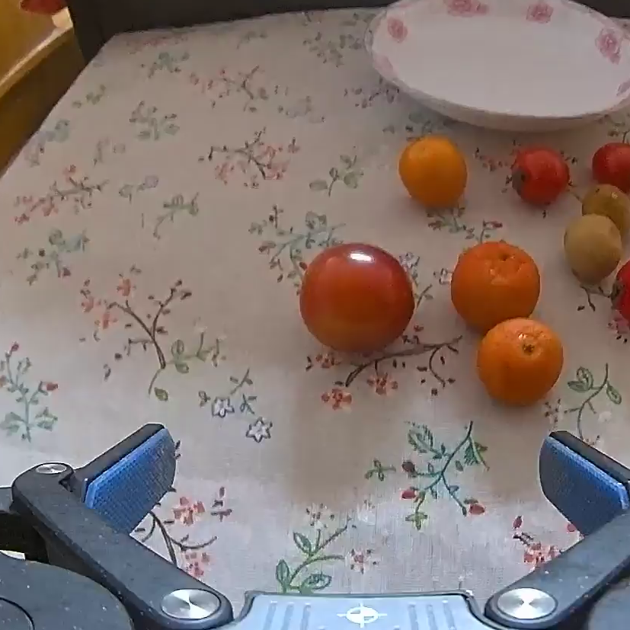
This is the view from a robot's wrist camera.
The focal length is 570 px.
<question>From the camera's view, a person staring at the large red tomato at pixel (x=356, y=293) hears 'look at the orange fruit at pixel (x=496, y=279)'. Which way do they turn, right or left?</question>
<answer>Right.</answer>
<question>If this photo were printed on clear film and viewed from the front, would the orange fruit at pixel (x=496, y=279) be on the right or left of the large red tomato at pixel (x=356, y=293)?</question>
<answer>Right.</answer>
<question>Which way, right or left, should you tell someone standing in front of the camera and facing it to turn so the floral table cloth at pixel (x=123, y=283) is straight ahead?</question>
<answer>Right.</answer>
